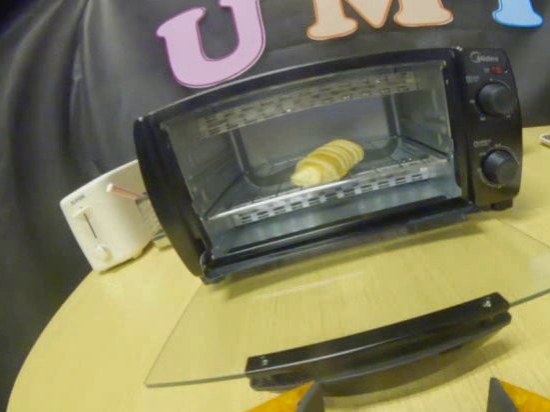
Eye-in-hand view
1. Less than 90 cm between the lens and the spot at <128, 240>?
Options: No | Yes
Yes
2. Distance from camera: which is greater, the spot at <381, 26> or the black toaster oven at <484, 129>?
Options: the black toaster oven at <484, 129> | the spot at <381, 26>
the spot at <381, 26>
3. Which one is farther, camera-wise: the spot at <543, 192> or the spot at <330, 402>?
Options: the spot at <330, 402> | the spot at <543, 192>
the spot at <543, 192>
